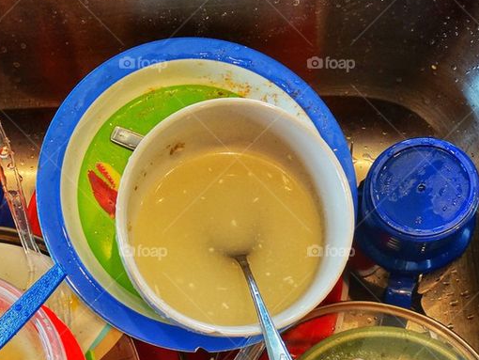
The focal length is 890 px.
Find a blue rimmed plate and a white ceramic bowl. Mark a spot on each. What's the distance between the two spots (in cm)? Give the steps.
Blue rimmed plate: at (104, 162), depth ≈ 60.2 cm
White ceramic bowl: at (254, 139), depth ≈ 55.2 cm
Offset in the image plane ≈ 9.4 cm
Depth offset = 60.2 − 55.2 = 5.0 cm
Total distance = √(offset in the image plane² + depth offset²) = √(9.4² + 5.0²) = 10.6 cm
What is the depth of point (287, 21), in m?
0.668
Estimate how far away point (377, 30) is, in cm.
68.1
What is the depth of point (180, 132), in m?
0.543
